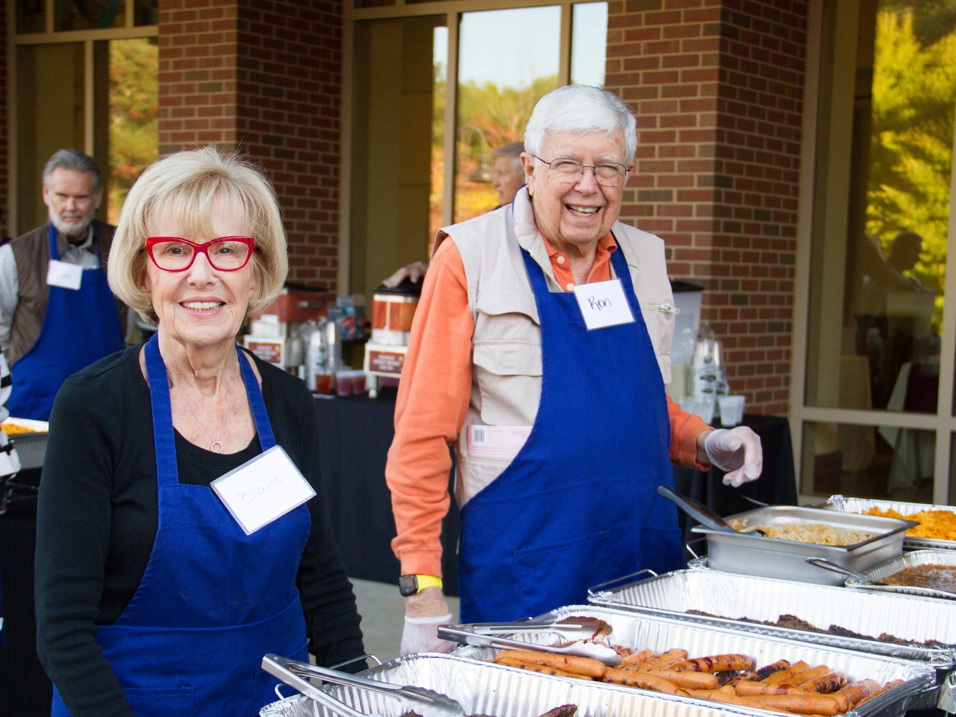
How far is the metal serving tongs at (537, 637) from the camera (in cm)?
184.0
